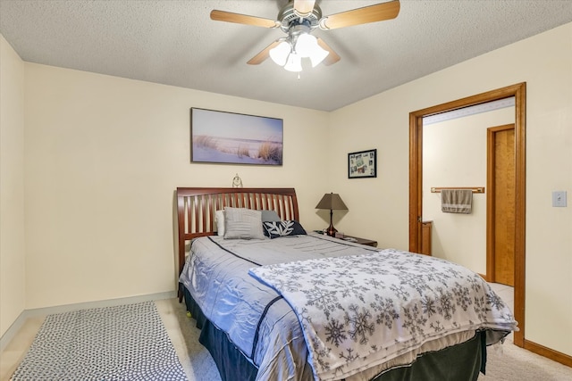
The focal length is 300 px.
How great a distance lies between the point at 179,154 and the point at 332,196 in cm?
211

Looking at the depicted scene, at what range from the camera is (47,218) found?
2938 millimetres

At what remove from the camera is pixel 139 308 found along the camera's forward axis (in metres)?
3.11

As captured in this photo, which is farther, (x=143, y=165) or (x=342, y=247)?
(x=143, y=165)

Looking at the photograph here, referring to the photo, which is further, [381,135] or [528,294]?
[381,135]

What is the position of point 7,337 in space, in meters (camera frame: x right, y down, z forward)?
(-2.27, 1.20, 2.41)

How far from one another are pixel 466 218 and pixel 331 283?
3646 mm

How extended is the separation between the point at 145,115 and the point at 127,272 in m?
1.77

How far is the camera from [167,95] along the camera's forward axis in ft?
11.4

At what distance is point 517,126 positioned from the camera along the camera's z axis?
246 centimetres

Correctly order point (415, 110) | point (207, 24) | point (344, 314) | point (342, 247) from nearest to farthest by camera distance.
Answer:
point (344, 314) → point (207, 24) → point (342, 247) → point (415, 110)

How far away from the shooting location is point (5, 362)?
2.13 meters

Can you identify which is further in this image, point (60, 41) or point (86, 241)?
point (86, 241)

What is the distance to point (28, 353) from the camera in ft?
7.30

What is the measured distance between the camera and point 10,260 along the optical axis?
2521mm

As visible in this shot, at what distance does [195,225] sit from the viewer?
347cm

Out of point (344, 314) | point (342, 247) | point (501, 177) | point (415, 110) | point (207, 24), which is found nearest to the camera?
point (344, 314)

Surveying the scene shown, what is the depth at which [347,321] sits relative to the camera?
54.6 inches

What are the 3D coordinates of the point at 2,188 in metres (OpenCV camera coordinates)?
(-2.29, -0.01, 2.38)

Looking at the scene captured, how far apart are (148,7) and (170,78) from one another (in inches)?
51.8

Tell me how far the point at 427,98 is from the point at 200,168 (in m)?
2.72

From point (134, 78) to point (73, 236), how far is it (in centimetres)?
180

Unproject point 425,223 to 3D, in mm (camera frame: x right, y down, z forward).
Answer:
(2174, 514, 4586)
